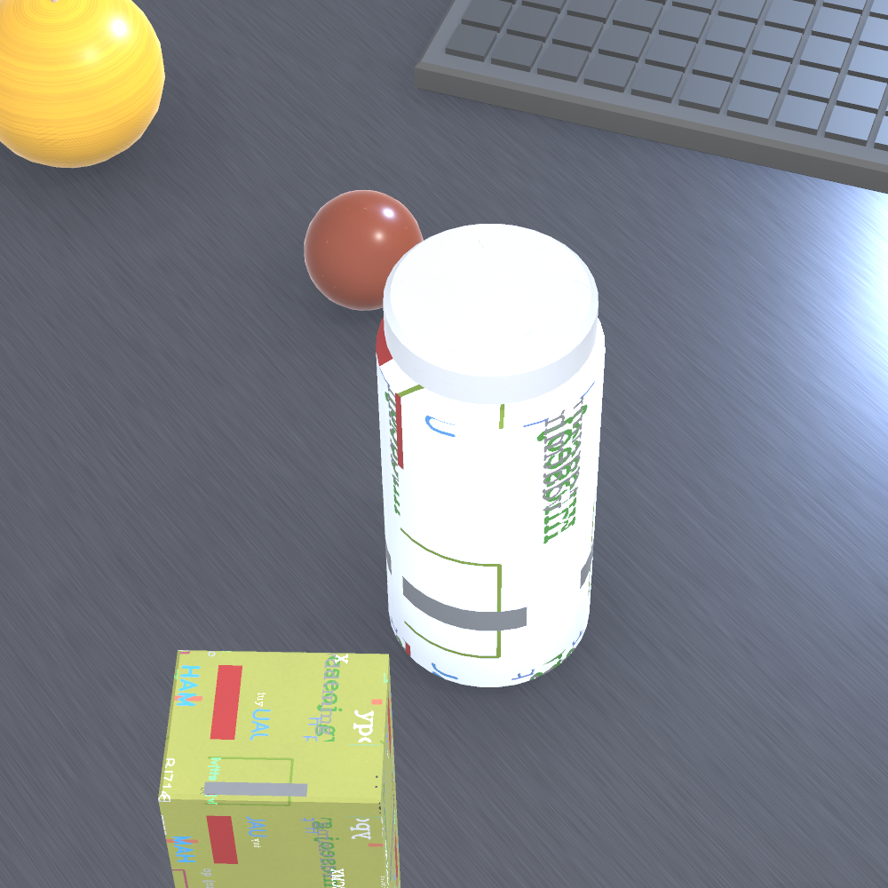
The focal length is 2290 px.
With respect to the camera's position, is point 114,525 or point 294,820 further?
point 114,525

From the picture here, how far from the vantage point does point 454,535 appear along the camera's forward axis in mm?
657

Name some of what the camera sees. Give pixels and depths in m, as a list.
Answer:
- ball [358, 247]: 0.796 m

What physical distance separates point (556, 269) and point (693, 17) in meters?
0.310

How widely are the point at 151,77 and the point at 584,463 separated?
28.6 centimetres

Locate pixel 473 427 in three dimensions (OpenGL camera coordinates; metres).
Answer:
(0.008, 0.004, -0.620)

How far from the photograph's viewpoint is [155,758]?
0.702 meters

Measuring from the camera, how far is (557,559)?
0.674 metres

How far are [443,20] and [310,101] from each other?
63 millimetres

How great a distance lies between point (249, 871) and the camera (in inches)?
19.67

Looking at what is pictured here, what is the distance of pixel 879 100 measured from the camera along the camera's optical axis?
875 millimetres

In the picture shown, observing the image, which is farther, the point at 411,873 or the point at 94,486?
the point at 94,486

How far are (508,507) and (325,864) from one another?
0.172m

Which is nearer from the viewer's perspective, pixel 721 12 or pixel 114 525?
pixel 114 525

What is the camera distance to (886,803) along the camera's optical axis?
0.689 meters

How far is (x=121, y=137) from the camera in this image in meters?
0.854

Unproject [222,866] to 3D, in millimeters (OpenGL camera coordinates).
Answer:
(-48, -92, -498)

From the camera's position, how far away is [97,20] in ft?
2.748
